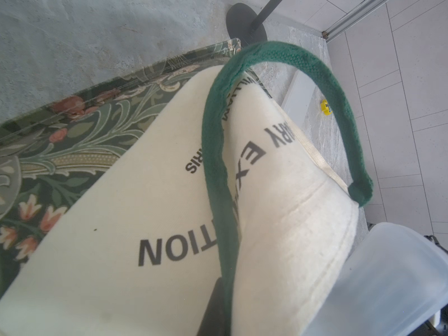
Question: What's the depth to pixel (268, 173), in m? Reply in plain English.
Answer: Roughly 0.074 metres.

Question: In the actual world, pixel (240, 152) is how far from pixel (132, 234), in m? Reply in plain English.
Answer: Straight line: 0.085 metres.

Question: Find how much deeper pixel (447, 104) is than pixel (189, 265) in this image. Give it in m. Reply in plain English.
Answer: My estimate is 0.420 metres.

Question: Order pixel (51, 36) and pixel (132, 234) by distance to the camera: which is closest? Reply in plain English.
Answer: Pixel (132, 234), I think.

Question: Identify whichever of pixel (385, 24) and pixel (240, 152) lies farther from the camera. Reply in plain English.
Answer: It would be pixel (385, 24).

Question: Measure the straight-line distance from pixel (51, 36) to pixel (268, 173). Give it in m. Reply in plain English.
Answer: approx 0.318 metres

